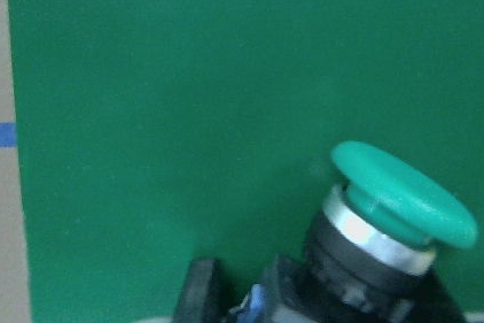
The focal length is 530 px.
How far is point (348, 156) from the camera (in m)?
0.132
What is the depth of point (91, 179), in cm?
14.1
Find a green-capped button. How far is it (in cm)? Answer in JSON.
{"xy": [393, 197], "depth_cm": 11.8}
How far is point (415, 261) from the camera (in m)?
0.115
